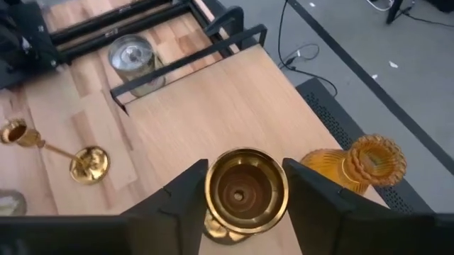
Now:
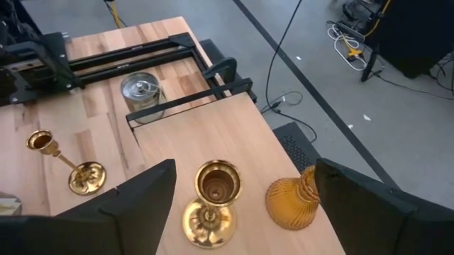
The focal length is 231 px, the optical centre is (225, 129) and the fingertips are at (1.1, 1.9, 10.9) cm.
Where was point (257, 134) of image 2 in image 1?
[277, 96]
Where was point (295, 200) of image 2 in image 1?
[338, 179]
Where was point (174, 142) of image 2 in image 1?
[175, 116]
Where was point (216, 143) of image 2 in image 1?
[226, 112]
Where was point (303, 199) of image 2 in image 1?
[349, 178]
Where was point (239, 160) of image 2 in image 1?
[258, 130]
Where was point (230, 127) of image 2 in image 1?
[242, 90]
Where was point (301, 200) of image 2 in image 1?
[346, 180]
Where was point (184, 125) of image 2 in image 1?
[185, 94]
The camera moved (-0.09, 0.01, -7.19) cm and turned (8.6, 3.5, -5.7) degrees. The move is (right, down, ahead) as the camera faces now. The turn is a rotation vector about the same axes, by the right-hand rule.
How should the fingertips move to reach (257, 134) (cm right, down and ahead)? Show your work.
Same point in image 1: (277, 96)
Lens distortion: small
Corrected for the turn = (277, 96) rotated by (-8.6, -3.5, 5.7) degrees = (263, 136)
Shift in x = 263 - 257 = 6 px, too small to triangulate
Depth: about 36.4 cm
Right of the camera = (x - centre x) * depth / focal length = (257 - 225) * 36.4 / 231 = 5.0 cm
Down from the camera = (y - centre y) * depth / focal length = (134 - 129) * 36.4 / 231 = 0.8 cm
From the fingertips = (right, down, depth) - fingertips = (5.0, 0.8, 36.4) - (1.1, 1.9, 10.9) = (3.9, -1.1, 25.5) cm
If I closed now, would that point be between the fingertips? no
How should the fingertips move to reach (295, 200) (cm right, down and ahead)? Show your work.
Same point in image 1: (338, 179)
Lens distortion: small
Corrected for the turn = (338, 179) rotated by (-8.6, -3.5, 5.7) degrees = (319, 226)
Shift in y = 226 - 200 = 26 px
Pixels from centre = 226 - 129 = 97 px
Depth = (focal length * move down - pixels from centre * move ahead) / shift = (231 * 0.01 - 97 * (-7.19)) / 26 = (2.31 - (-697.43)) / 26 = 699.74 / 26 = 26.9 cm
Right of the camera = (x - centre x) * depth / focal length = (295 - 225) * 26.9 / 231 = 8.2 cm
Down from the camera = (y - centre y) * depth / focal length = (200 - 129) * 26.9 / 231 = 8.3 cm
From the fingertips = (right, down, depth) - fingertips = (8.2, 8.3, 26.9) - (1.1, 1.9, 10.9) = (7.1, 6.4, 16.0) cm
If I closed now, would that point be between the fingertips? no
